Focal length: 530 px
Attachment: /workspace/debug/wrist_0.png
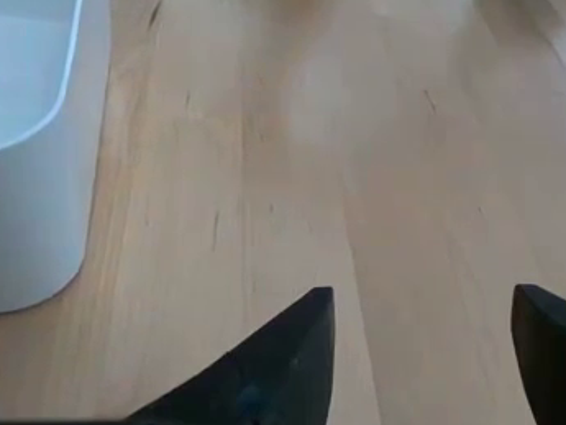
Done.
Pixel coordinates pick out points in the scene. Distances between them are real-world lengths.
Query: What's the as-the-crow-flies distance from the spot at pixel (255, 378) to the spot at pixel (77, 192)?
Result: That's roughly 14.3 cm.
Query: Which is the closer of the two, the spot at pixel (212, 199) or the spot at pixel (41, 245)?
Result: That would be the spot at pixel (41, 245).
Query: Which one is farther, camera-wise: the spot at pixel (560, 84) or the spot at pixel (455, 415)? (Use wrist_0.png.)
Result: Looks like the spot at pixel (560, 84).
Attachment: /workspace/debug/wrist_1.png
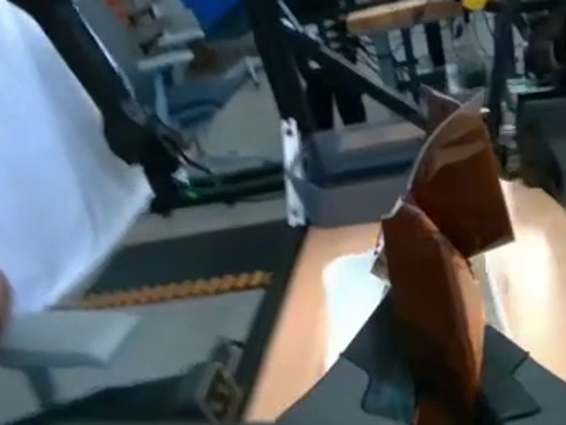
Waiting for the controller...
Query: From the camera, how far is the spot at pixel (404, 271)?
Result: Roughly 7.9 cm.
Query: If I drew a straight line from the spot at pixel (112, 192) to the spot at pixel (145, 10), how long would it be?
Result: approx 177.3 cm
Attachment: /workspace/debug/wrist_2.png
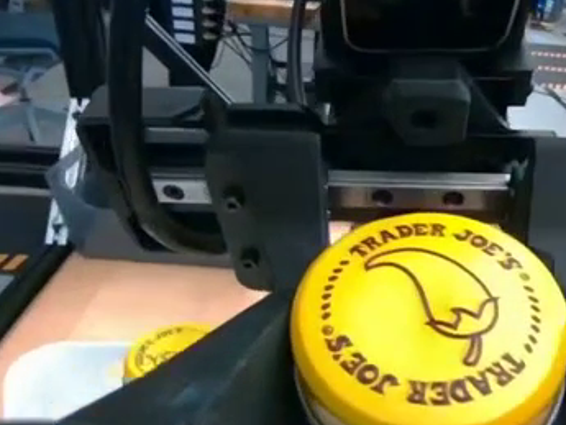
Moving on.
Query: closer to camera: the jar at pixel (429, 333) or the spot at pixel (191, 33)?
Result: That would be the jar at pixel (429, 333).
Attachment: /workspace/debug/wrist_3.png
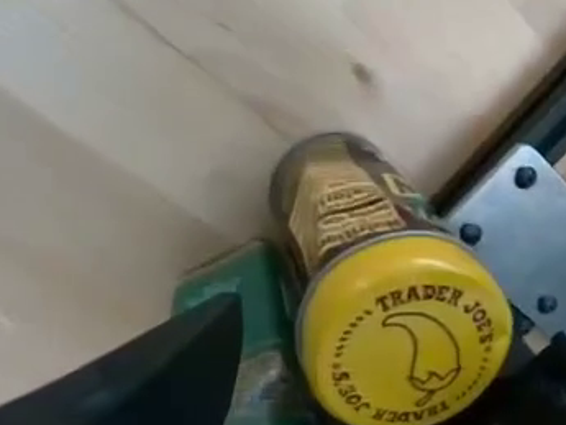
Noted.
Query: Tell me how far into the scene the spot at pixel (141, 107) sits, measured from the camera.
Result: It's 19.7 cm away.
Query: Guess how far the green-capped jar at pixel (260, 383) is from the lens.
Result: 14.6 cm from the camera.
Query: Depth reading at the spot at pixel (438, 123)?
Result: 20.9 cm, roughly.
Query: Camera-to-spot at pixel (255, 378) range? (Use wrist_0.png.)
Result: Depth: 7.0 cm.
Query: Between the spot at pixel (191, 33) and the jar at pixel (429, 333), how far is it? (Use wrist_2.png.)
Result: Best guess: 206.9 cm.
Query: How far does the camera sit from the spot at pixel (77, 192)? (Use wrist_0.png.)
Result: 19.4 cm.
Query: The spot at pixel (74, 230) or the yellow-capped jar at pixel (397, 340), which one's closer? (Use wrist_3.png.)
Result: The yellow-capped jar at pixel (397, 340) is the nearer one.
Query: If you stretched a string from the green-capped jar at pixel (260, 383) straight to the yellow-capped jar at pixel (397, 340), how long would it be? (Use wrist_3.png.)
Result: roughly 4.5 cm
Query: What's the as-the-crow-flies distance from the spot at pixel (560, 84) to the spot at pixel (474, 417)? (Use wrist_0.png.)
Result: ~27.0 cm
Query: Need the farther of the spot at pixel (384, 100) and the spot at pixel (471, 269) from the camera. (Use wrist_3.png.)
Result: It would be the spot at pixel (384, 100).
